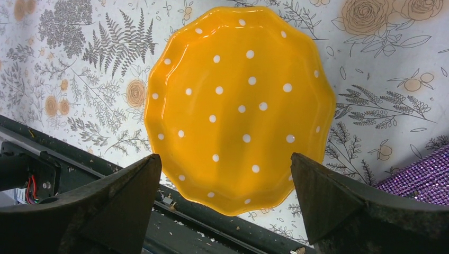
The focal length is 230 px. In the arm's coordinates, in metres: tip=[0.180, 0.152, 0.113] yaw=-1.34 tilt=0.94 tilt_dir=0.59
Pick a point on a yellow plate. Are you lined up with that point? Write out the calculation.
Yellow plate: at (240, 108)
Going straight down, the gripper lands at: (260, 147)
Gap right in the image ≈ -0.020 m
Gap up in the image ≈ 0.038 m
Image right, in the arm's axes = (cos(yaw), sin(yaw)) = (cos(-1.34), sin(-1.34)) = (0.229, -0.973)
Image up, in the arm's axes = (-sin(yaw), cos(yaw)) = (0.973, 0.229)
Move = gap right × image right + gap up × image up = -0.020 × (0.229, -0.973) + 0.038 × (0.973, 0.229) = (0.032, 0.028) m
Target = tip + move = (0.180, 0.152) + (0.032, 0.028) = (0.212, 0.180) m
Distance to move = √(0.032² + 0.028²) = 0.043 m
Lined up (within 0.02 m)? 0.043 ≥ 0.02, so no
